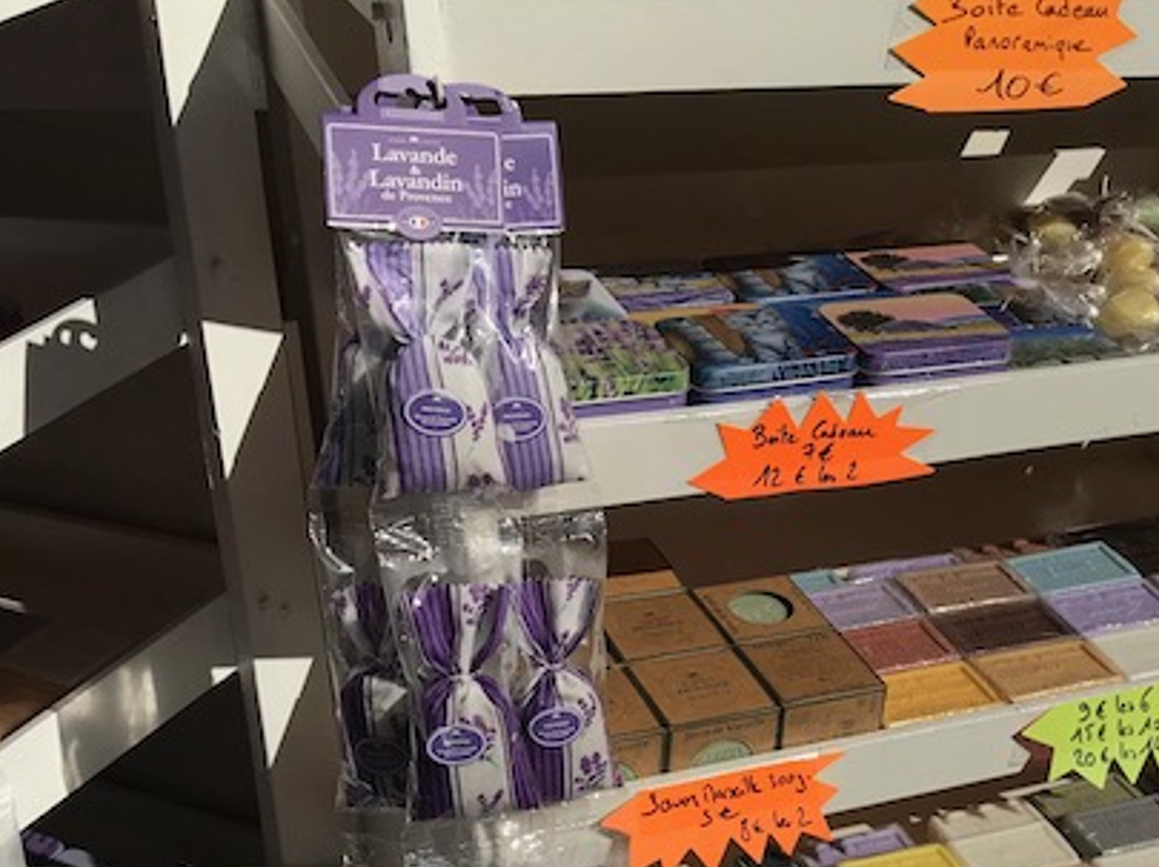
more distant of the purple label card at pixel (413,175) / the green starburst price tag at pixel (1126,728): green starburst price tag
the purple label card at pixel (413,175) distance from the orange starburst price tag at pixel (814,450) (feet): 1.1
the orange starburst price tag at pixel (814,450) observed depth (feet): 6.2
